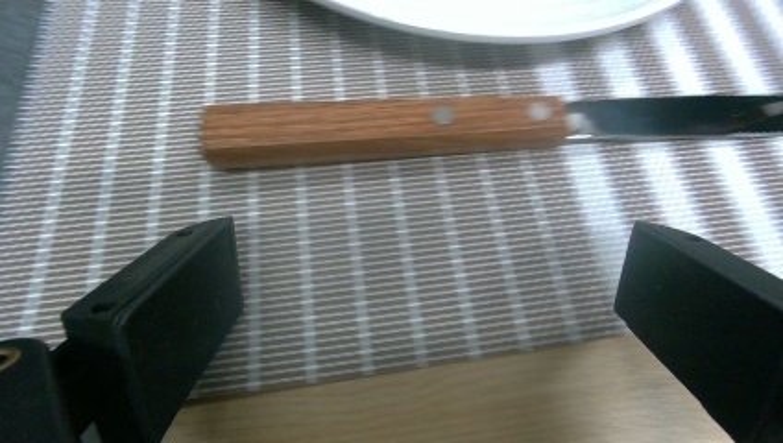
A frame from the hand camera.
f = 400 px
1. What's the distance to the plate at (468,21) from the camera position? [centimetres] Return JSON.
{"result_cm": 11.8}
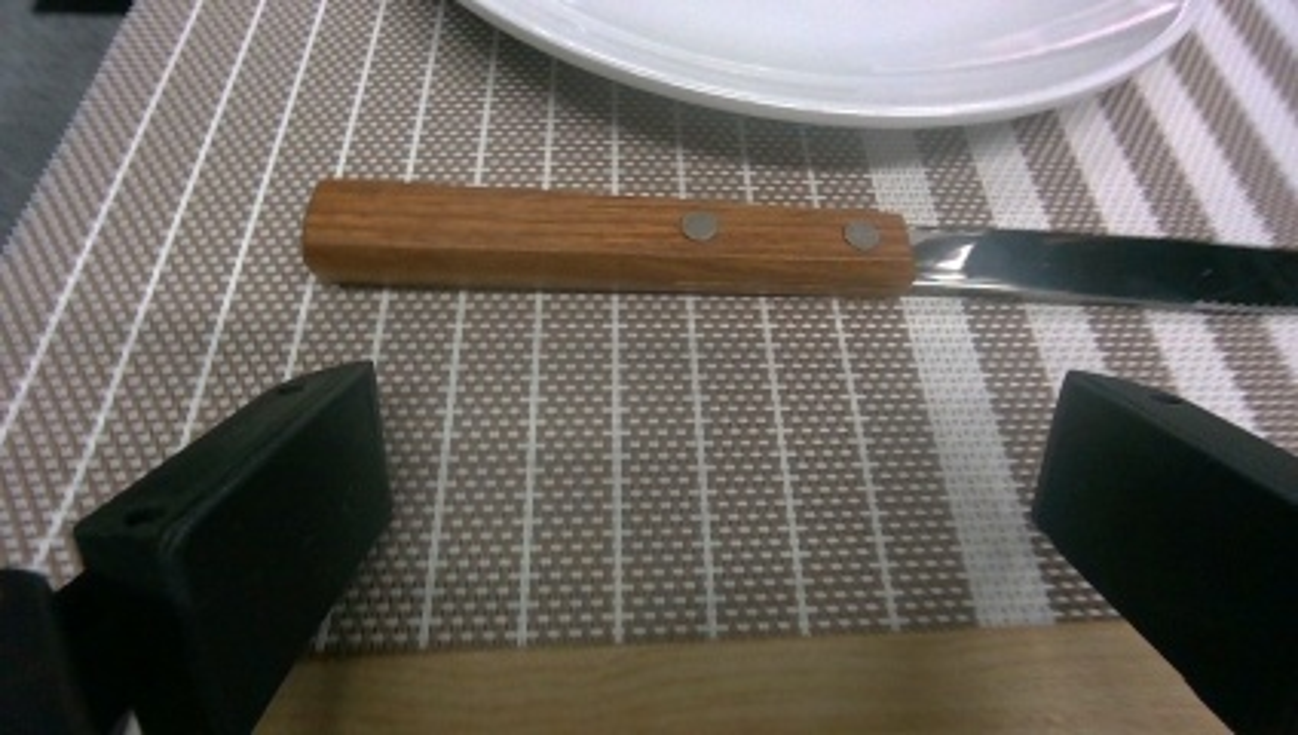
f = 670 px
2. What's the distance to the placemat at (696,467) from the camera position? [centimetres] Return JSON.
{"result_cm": 10.1}
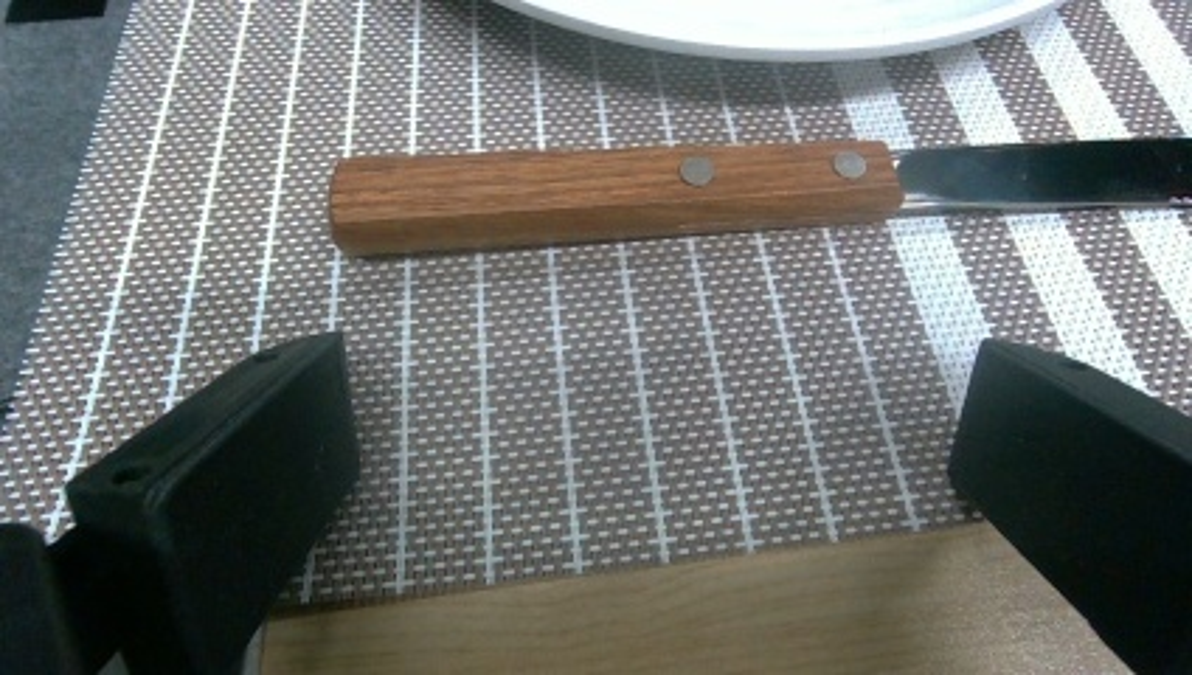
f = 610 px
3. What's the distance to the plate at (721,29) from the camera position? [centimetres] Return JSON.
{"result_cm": 11.4}
